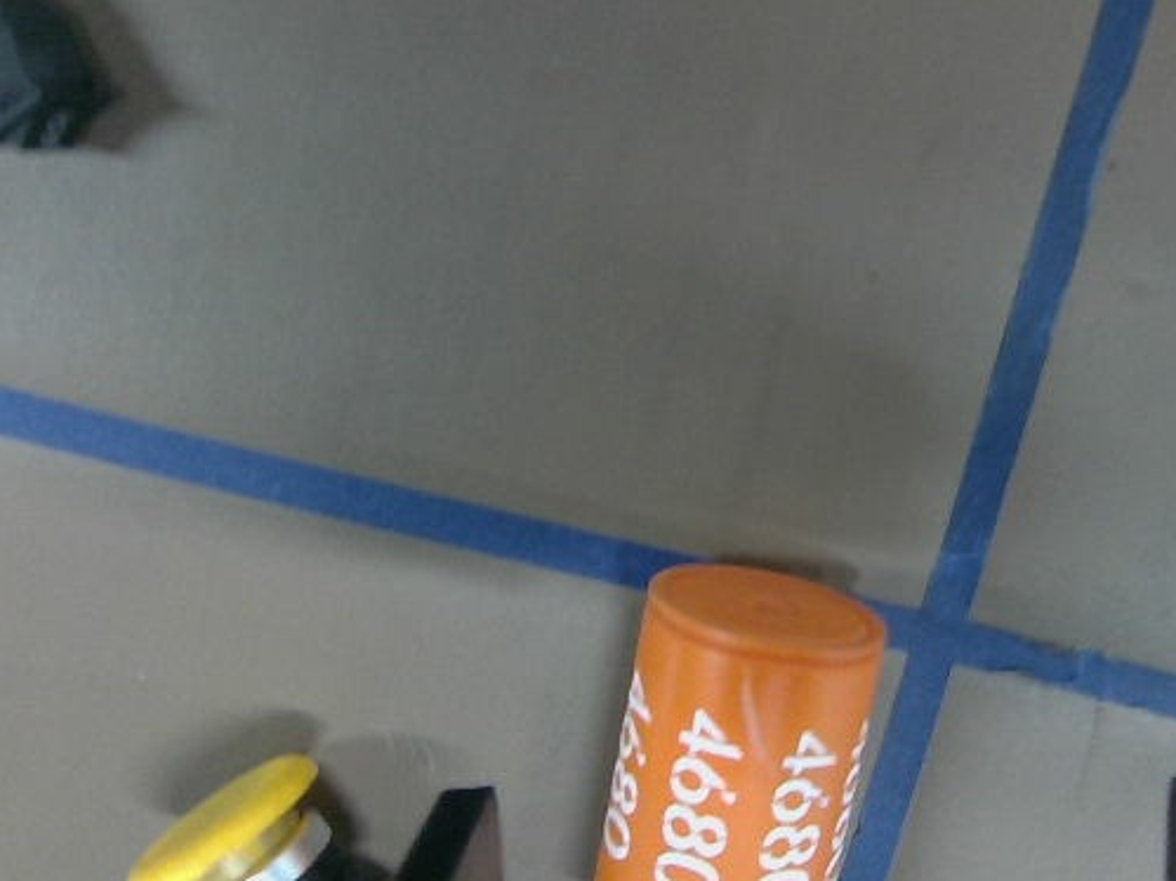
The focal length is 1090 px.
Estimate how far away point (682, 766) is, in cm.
18.4
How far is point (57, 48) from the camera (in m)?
0.188
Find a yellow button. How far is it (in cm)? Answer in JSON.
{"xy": [239, 823], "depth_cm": 19.6}
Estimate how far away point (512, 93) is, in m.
0.190
